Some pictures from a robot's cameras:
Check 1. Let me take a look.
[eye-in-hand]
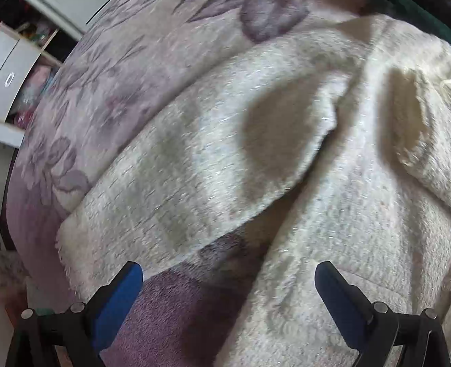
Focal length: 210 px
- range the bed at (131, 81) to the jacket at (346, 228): 32.0 centimeters
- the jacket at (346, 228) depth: 13.3 centimeters
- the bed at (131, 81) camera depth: 26.3 centimeters
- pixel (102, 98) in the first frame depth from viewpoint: 27.6 centimeters
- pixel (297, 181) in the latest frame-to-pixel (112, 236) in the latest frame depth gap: 4.4 centimeters
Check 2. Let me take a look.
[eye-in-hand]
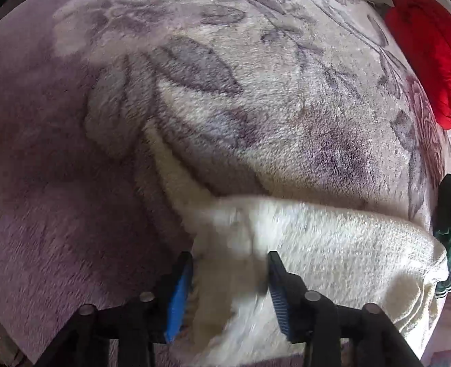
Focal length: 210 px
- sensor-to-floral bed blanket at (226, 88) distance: 17.3 centimeters
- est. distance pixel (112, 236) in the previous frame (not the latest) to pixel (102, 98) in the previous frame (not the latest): 22.5 centimeters
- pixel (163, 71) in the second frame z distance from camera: 15.5 centimeters
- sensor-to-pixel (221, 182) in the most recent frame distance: 15.7 centimeters
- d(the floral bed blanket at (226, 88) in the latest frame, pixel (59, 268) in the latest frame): 19.6 centimeters
